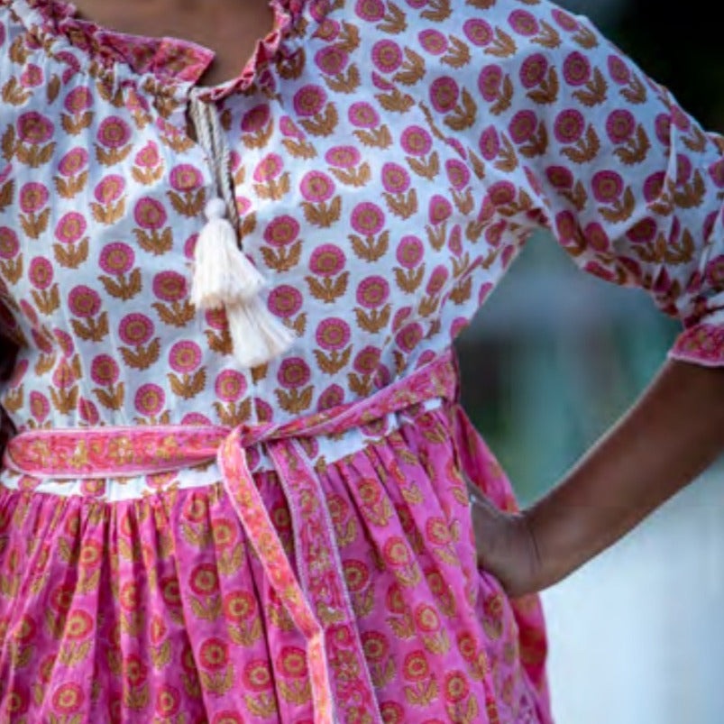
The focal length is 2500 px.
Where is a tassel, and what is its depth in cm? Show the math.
Location: (221, 263)
Edge pixels: (212, 198), (227, 304)
Apparent size = √((227 - 212)² + (304 - 198)²) = 107 px
Physical size ≈ 7.2 cm
Distance from the camera = focal length × physical size / apparent size = 2500 × 7.2 / 107 = 168.2 cm
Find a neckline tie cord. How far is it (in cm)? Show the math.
Location: (229, 259)
Edge pixels: (194, 88), (253, 364)
Apparent size = √((253 - 194)² + (364 - 88)²) = 282 px
Physical size ≈ 19.1 cm
Distance from the camera = focal length × physical size / apparent size = 2500 × 19.1 / 282 = 169.3 cm
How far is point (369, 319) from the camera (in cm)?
174.3
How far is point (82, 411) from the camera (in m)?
1.74
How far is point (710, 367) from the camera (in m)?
1.91
